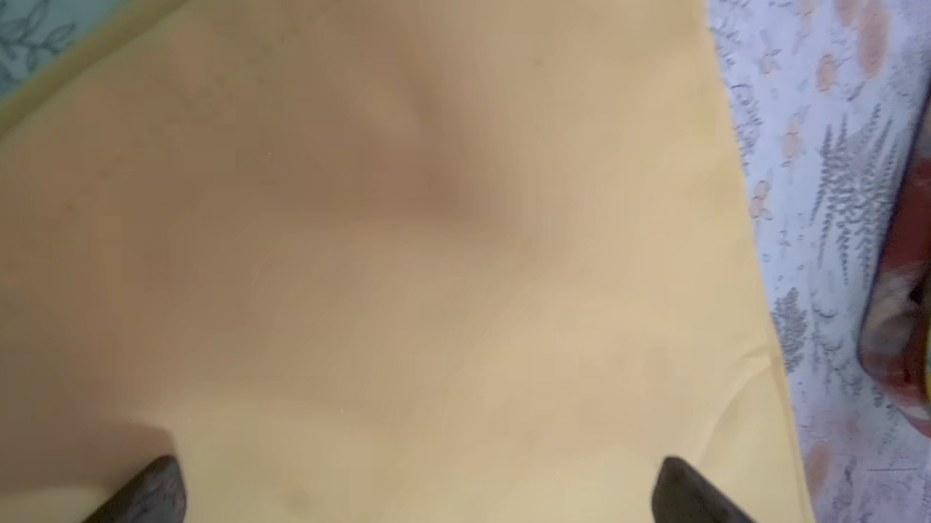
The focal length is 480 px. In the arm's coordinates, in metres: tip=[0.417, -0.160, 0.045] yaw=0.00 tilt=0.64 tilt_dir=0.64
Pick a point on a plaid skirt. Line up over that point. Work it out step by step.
Plaid skirt: at (913, 204)
Going straight down, the gripper lands at: (349, 410)
Gap right in the picture ≈ 0.365 m
Gap up in the picture ≈ 0.034 m
Picture right, in the arm's axes = (cos(yaw), sin(yaw)) = (cos(0.00), sin(0.00)) = (1.000, 0.000)
Picture up, in the arm's axes = (-sin(yaw), cos(yaw)) = (0.000, 1.000)
Move = gap right * picture right + gap up * picture up = 0.365 * (1.000, 0.000) + 0.034 * (0.000, 1.000) = (0.365, 0.034) m
New position = tip + move = (0.417, -0.160) + (0.365, 0.034) = (0.782, -0.126) m
Distance to move = sqrt(0.365^2 + 0.034^2) = 0.367 m
Lined up already (within 0.02 m)? 0.367 >= 0.02, so no
